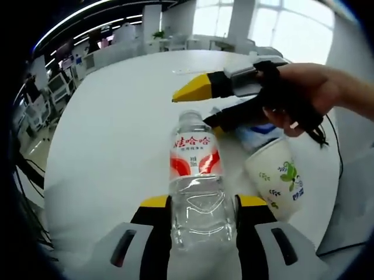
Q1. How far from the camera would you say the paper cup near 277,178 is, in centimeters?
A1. 10

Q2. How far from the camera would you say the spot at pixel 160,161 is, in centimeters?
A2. 16

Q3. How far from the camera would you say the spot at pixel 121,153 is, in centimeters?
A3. 16

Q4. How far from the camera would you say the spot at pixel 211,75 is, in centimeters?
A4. 11

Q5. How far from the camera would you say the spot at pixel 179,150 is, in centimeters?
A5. 11

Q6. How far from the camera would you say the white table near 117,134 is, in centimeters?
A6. 18

